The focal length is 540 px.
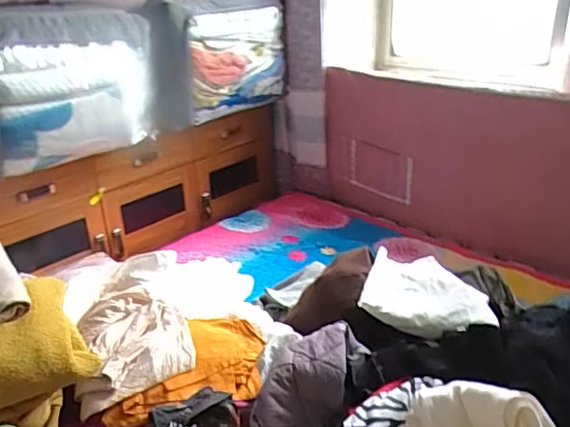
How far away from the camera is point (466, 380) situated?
906mm

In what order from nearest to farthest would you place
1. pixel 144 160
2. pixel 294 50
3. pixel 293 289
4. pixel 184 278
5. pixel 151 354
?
pixel 151 354
pixel 184 278
pixel 293 289
pixel 144 160
pixel 294 50

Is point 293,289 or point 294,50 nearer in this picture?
point 293,289

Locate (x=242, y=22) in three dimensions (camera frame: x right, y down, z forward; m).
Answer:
(-0.146, -0.643, 1.845)

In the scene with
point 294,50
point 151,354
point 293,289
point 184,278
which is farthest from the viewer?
point 294,50

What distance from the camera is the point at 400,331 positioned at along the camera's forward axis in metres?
1.21

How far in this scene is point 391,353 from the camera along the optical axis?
43.93 inches

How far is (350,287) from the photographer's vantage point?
1.29m

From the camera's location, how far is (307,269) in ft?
5.17

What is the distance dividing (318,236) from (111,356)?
106.3 centimetres

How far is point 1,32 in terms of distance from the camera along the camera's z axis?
1.27 meters

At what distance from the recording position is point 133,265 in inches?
51.34

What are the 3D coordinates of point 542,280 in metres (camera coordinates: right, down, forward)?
(0.751, 0.198, 1.615)

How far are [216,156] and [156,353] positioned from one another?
1.12 m

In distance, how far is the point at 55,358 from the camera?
0.91 meters

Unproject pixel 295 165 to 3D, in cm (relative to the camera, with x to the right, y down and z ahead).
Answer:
(4.4, -20.4, 232.9)

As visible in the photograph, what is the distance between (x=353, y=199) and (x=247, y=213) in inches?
18.36

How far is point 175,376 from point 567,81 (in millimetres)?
1469

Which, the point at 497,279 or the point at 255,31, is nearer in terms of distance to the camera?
the point at 497,279

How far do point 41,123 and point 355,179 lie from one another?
119.2 centimetres

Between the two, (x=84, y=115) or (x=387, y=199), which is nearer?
(x=84, y=115)

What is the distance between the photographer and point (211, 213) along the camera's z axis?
2.12 meters

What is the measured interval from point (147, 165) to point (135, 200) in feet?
0.45
